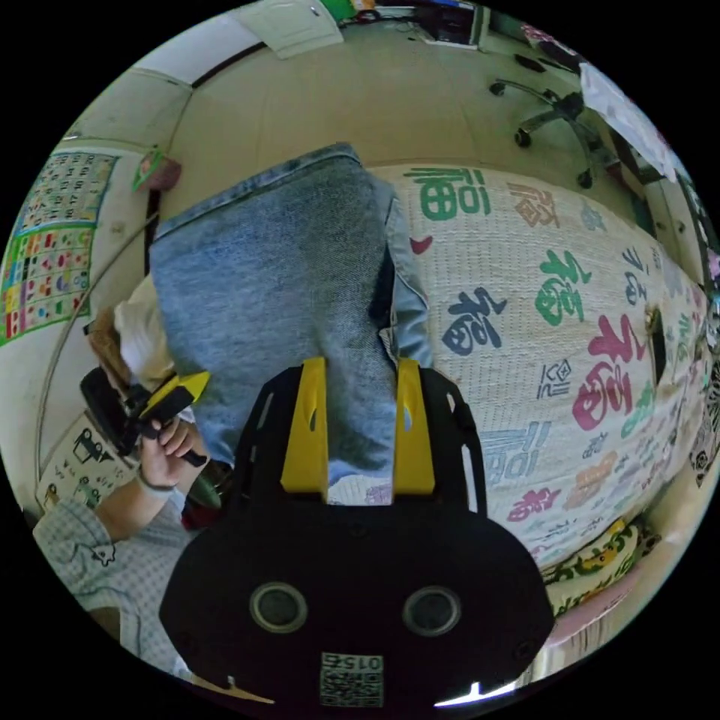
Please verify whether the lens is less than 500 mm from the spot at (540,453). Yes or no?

Yes.

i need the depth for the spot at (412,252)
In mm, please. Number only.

209

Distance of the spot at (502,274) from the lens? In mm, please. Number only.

204

